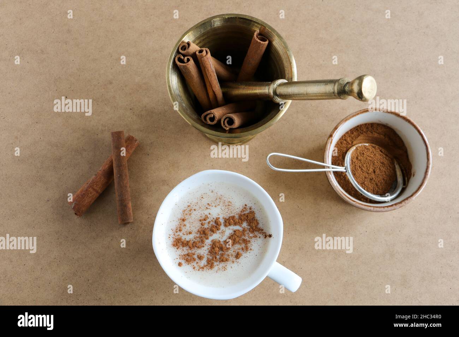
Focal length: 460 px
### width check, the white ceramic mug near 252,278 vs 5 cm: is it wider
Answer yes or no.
Yes

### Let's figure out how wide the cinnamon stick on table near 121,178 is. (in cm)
Roughly 1.2 cm

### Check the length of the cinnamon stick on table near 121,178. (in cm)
Roughly 8.1 cm

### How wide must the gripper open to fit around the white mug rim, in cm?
Roughly 10.2 cm

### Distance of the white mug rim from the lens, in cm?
Roughly 37.5 cm

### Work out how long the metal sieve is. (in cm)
Roughly 11.5 cm

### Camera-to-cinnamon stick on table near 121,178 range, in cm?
Roughly 40.5 cm

